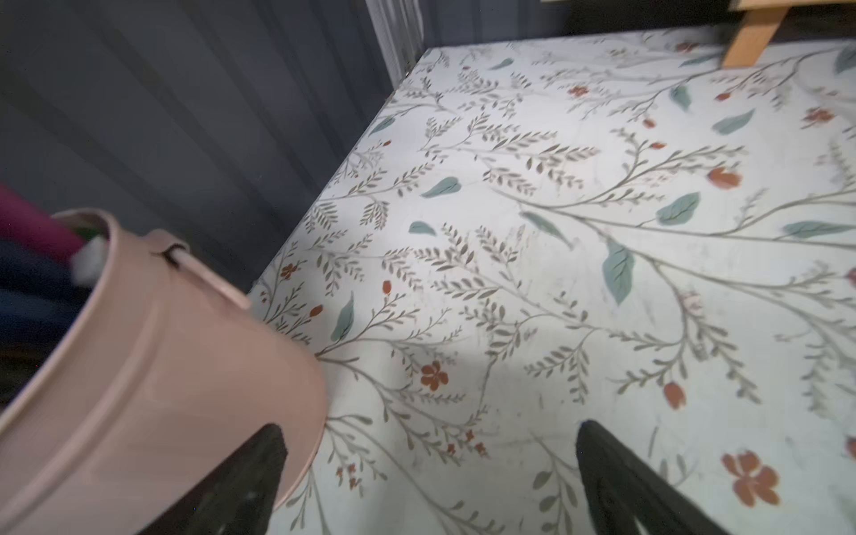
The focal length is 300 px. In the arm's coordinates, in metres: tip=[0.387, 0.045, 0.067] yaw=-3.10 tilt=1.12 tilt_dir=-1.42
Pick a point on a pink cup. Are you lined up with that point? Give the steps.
Pink cup: pixel (139, 371)
Spot straight below the gripper: (455, 458)
Offset right in the image ≈ -0.070 m
Offset up in the image ≈ 0.012 m
Image right, in the arm's axes = (cos(yaw), sin(yaw)) = (cos(-3.10), sin(-3.10)) = (-0.999, -0.042)
Image up, in the arm's axes = (-sin(yaw), cos(yaw)) = (0.042, -0.999)
Move = offset right × image right + offset up × image up = -0.070 × (-0.999, -0.042) + 0.012 × (0.042, -0.999) = (0.070, -0.009) m
Goal = tip + move = (0.387, 0.045) + (0.070, -0.009) = (0.457, 0.036) m
Distance to move = √(0.070² + (-0.009)²) = 0.071 m
Lined up (within 0.02 m)? 0.071 ≥ 0.02, so no
